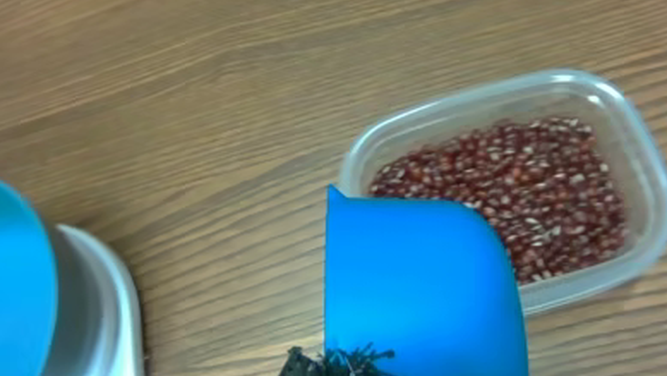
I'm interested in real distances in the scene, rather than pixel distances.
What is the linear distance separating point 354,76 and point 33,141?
25.1 centimetres

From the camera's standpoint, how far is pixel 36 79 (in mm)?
448

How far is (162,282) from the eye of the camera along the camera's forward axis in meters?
0.371

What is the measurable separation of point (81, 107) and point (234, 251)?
17.6 cm

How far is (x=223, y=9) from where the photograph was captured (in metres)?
0.436

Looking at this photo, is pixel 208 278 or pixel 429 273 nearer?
pixel 429 273

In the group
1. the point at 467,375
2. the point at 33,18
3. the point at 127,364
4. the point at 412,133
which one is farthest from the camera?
the point at 33,18

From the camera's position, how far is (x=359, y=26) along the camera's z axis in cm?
40.7

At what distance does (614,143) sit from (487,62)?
0.116 metres

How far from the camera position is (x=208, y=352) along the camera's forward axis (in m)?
0.351

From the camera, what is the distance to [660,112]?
34.5cm

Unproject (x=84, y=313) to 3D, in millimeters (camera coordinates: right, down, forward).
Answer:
(-134, 67, 302)

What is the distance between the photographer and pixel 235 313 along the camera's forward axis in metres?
0.355

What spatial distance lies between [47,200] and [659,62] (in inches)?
17.10

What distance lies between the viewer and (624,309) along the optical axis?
1.025 ft

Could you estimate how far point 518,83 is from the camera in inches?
11.53

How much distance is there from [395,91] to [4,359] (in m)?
0.297

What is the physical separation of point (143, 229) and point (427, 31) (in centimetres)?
24.3

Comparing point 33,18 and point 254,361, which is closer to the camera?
point 254,361

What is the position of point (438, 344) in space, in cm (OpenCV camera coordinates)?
(1.9, 2.8, 9.9)

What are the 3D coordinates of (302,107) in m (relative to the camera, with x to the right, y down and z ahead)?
(-0.022, -0.057, 0.395)

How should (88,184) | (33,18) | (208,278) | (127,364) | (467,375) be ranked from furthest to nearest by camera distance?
(33,18), (88,184), (208,278), (127,364), (467,375)

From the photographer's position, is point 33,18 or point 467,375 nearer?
point 467,375
